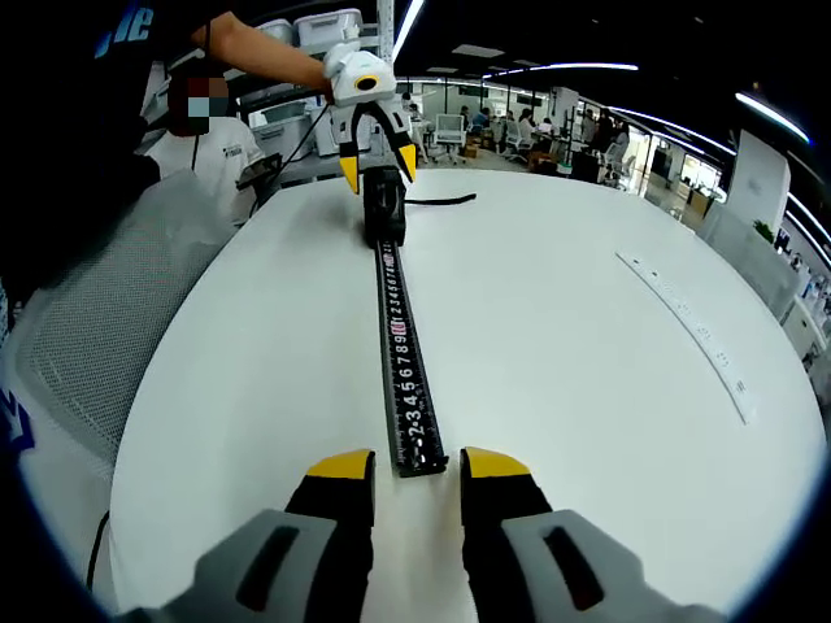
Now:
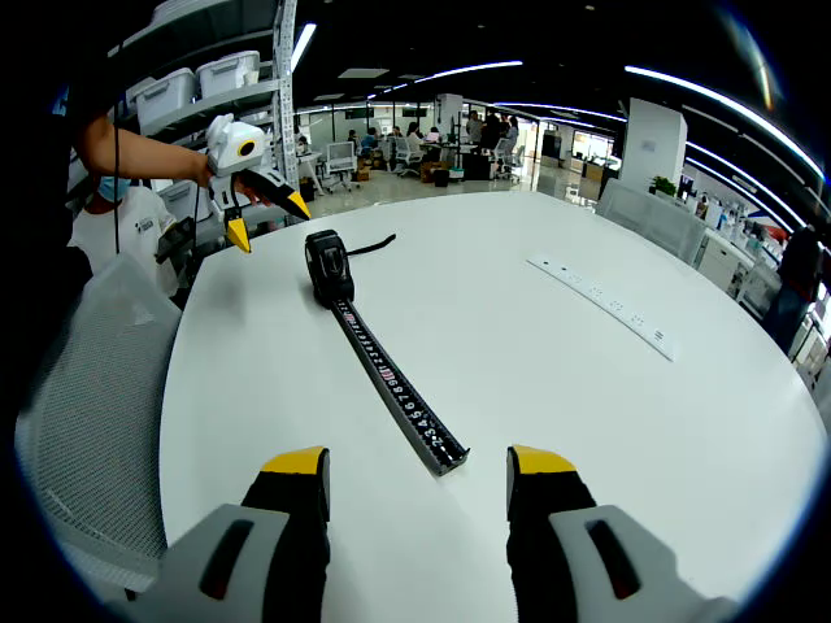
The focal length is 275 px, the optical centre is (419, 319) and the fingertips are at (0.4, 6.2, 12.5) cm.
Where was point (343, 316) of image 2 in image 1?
[382, 256]
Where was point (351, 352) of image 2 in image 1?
[374, 296]
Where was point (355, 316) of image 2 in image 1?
[395, 259]
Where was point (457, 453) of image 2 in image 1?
[433, 456]
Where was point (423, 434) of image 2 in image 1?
[404, 414]
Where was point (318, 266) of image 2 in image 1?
[368, 199]
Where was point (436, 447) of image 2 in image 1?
[411, 437]
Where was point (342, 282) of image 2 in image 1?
[392, 221]
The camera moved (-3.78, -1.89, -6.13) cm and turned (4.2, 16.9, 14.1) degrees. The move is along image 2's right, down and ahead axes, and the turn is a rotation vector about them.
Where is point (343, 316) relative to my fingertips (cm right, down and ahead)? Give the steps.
In image 1: (382, 256)
Lens distortion: small
Without the rotation = (382, 256) rotated by (-4.2, -16.9, -14.1) degrees = (282, 294)
Shift in x = 282 - 343 = -61 px
Pixels from centre = 282 - 419 = -137 px
Depth = (focal length * move right - pixels from centre * move ahead) / shift = (275 * (-3.78) - (-137) * (-6.13)) / (-61) = (-1039.5 - 839.81) / (-61) = -1879.31 / (-61) = 30.8 cm
Right of the camera ≈ -8.8 cm
Down from the camera ≈ -0.5 cm
Offset = (right, down, depth) - fingertips = (-8.8, -0.5, 30.8) - (0.4, 6.2, 12.5) = (-9.2, -6.7, 18.3) cm
Between the fingers? no
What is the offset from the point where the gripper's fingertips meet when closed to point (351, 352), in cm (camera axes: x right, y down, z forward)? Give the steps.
In image 1: (374, 296)
Lens distortion: small
Without the rotation = (374, 296) rotated by (-4.2, -16.9, -14.1) degrees = (282, 338)
Shift in x = 282 - 351 = -69 px
Pixels from centre = 282 - 419 = -137 px
Depth = (focal length * move right - pixels from centre * move ahead) / shift = (275 * (-3.78) - (-137) * (-6.13)) / (-69) = (-1039.5 - 839.81) / (-69) = -1879.31 / (-69) = 27.2 cm
Right of the camera ≈ -6.9 cm
Down from the camera ≈ 3.3 cm
Offset = (right, down, depth) - fingertips = (-6.9, 3.3, 27.2) - (0.4, 6.2, 12.5) = (-7.3, -2.9, 14.7) cm
Between the fingers? no
